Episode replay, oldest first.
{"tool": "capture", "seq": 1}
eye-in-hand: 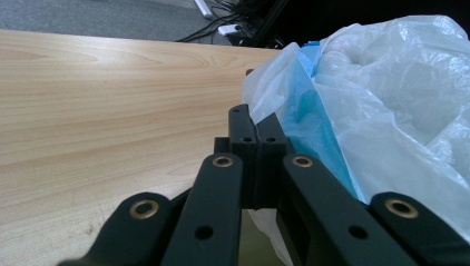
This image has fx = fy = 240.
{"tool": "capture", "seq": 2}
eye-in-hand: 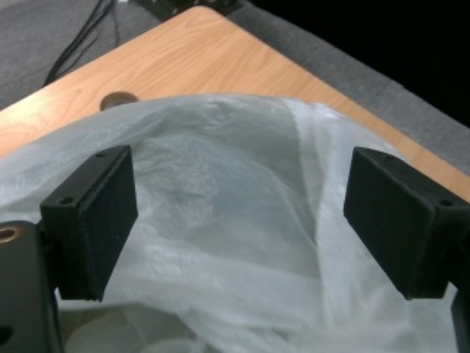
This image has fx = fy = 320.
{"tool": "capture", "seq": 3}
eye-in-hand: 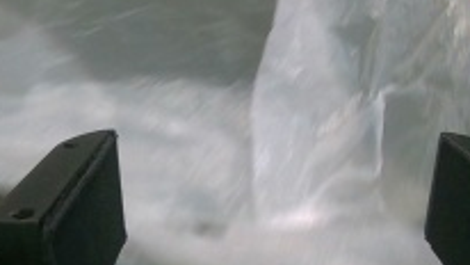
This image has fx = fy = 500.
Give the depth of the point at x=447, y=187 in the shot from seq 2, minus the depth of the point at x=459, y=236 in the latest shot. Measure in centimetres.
32.7
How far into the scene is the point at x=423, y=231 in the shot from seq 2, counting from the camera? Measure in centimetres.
7.5
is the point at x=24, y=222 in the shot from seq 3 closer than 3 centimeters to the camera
no
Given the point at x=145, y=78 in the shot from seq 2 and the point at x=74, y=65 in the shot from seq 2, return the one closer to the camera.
point at x=145, y=78 in the shot from seq 2
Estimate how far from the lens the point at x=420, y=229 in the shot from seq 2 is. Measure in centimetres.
7.5
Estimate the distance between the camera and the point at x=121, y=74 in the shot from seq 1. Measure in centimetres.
30.4
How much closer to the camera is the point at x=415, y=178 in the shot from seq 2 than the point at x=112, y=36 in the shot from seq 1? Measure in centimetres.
110.1
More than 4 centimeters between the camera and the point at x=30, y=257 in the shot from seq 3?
yes
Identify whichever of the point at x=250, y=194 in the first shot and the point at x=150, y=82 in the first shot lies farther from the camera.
point at x=150, y=82 in the first shot
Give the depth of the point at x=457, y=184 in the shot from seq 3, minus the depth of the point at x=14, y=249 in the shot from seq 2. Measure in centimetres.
3.3
